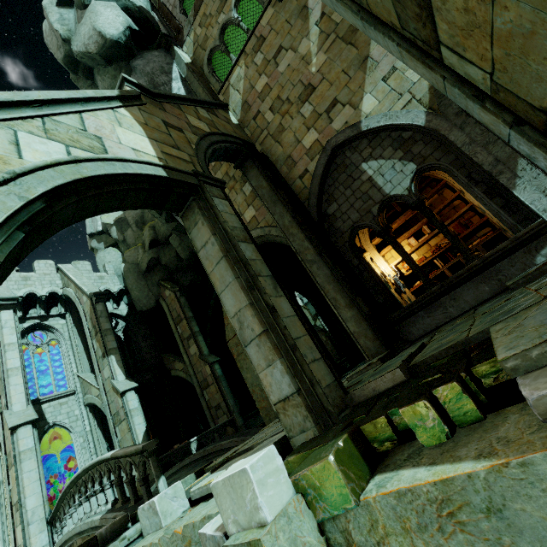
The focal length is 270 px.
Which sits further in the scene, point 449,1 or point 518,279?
point 518,279

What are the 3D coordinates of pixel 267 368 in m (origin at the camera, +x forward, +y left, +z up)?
(3.87, 0.09, -1.35)

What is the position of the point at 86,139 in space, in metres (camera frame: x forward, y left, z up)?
(3.80, 2.60, 1.86)

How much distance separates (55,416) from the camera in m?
16.9

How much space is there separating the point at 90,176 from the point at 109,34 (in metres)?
11.5

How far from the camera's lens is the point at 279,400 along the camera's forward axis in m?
3.74

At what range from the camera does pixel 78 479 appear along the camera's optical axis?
847 cm

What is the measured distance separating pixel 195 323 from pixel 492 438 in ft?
67.6

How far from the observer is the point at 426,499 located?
5.72ft

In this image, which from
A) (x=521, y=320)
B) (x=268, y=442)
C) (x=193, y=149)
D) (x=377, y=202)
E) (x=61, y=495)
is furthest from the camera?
(x=61, y=495)

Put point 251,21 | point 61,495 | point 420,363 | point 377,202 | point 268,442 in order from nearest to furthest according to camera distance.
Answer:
point 420,363, point 268,442, point 377,202, point 61,495, point 251,21

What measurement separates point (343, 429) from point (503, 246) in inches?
190

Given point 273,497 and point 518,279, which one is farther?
point 518,279

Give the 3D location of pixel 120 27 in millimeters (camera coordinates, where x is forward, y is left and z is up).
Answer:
(10836, 6044, 9735)

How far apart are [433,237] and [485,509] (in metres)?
9.29

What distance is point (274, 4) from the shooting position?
29.5ft

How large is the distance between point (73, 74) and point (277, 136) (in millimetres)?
10890

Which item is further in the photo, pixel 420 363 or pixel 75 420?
pixel 75 420

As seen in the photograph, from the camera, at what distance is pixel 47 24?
12.7 meters

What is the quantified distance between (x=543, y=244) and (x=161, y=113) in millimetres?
8040

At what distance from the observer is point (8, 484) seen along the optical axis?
11.5 metres

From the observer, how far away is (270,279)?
456cm

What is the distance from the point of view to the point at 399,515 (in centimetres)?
185
